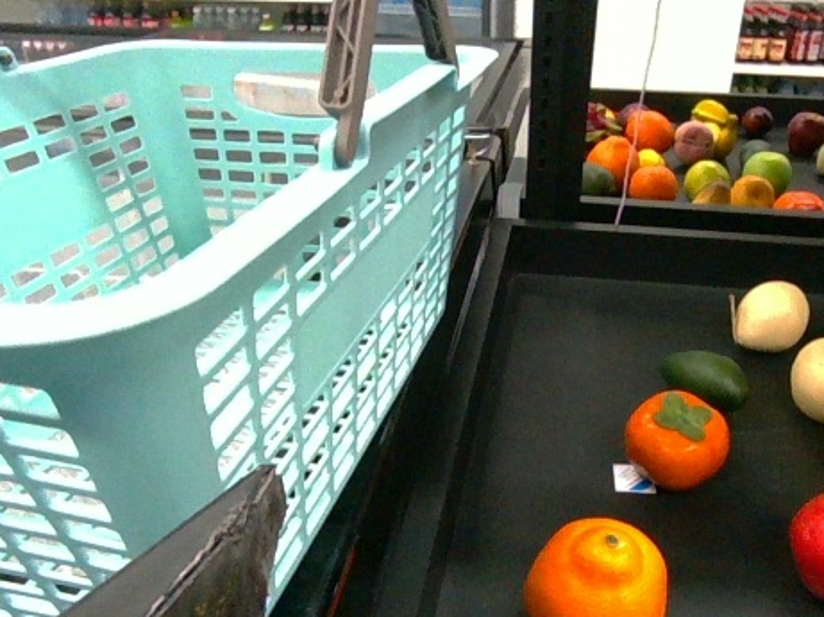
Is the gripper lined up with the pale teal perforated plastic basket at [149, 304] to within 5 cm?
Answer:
No.
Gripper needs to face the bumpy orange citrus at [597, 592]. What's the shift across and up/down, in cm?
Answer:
5.0 cm to the right and 28.3 cm down.
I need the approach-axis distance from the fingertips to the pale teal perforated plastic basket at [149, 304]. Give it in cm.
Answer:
8.6 cm.
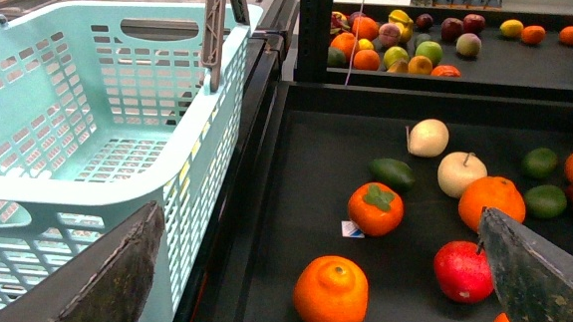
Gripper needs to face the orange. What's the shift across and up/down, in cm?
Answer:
4.4 cm to the right and 31.9 cm down.
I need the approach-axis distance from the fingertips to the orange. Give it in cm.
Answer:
22.4 cm.
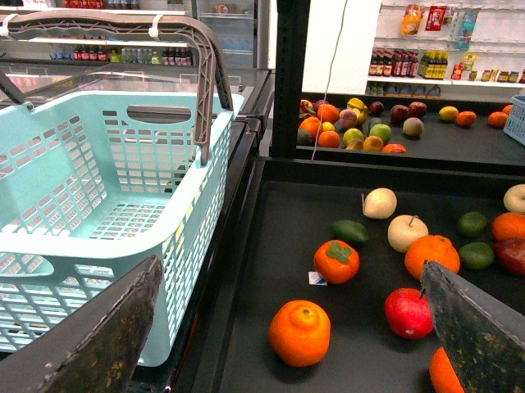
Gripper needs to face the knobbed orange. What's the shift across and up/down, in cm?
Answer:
4.3 cm to the right and 31.8 cm down.
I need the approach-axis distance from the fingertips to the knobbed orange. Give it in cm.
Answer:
22.5 cm.
